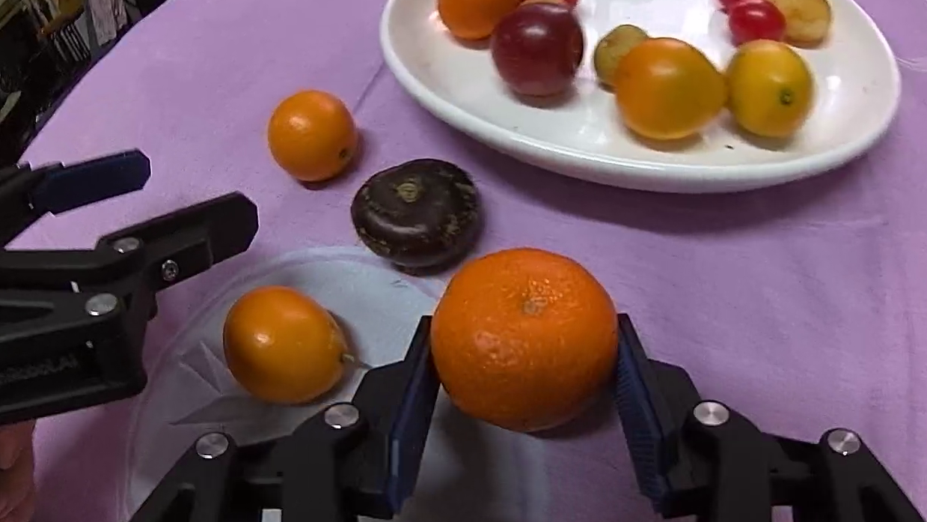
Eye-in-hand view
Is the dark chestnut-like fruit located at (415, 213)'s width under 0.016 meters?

No.

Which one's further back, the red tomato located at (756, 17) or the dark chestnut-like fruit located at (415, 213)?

The red tomato.

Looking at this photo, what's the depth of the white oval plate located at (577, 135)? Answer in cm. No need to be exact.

17 centimeters.

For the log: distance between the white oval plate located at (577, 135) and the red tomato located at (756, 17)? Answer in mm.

114 millimeters.

